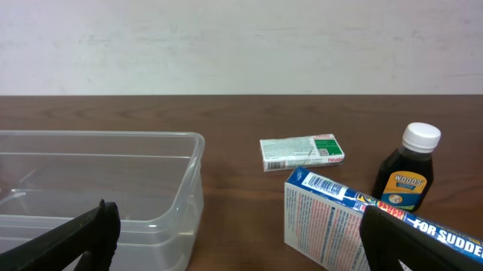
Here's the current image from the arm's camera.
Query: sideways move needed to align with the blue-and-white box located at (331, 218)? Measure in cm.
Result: My estimate is 7.4 centimeters right.
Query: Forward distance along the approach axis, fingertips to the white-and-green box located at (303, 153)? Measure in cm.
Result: 24.7 centimeters in the pointing direction.
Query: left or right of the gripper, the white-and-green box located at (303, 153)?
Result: My answer: right.
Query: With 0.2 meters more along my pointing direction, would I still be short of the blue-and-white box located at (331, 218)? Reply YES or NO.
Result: NO
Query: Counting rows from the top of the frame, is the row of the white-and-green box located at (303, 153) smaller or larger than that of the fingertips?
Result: The row number is smaller for the white-and-green box located at (303, 153).
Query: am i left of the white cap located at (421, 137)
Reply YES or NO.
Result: YES
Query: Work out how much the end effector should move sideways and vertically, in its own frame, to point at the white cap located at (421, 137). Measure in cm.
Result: To center the white cap located at (421, 137) on the tool axis, the gripper moves 18.1 centimeters right and 3.2 centimeters down.
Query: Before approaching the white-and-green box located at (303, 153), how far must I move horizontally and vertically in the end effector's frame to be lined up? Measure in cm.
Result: Move the gripper 9.3 centimeters right and 10.5 centimeters down.
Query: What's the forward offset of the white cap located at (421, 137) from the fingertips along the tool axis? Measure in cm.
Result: 14.8 centimeters more.
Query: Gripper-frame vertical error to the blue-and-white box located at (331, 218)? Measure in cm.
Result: For the arm to point straight at the blue-and-white box located at (331, 218), its up/down shift in the tool frame is 7.3 centimeters down.
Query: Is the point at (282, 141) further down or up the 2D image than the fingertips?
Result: The point at (282, 141) is further up in the 2D image.
